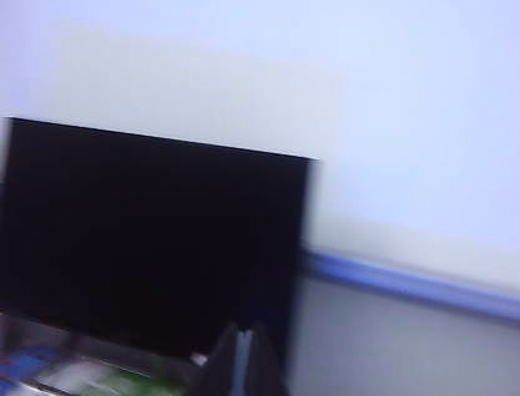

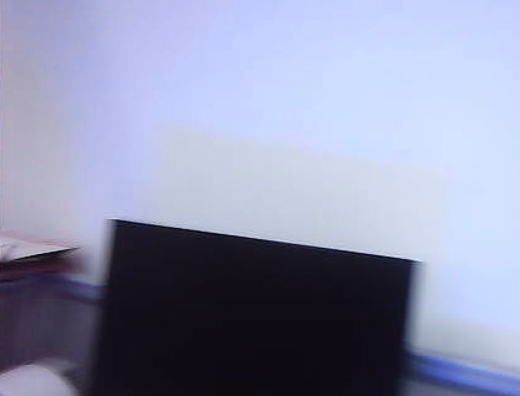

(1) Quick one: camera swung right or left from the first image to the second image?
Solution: left
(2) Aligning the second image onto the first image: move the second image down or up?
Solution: up
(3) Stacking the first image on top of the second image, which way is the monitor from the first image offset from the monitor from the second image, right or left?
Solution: left
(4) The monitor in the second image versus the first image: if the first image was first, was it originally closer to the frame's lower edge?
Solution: no
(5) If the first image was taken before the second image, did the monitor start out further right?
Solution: no
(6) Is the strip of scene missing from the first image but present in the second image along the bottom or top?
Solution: top
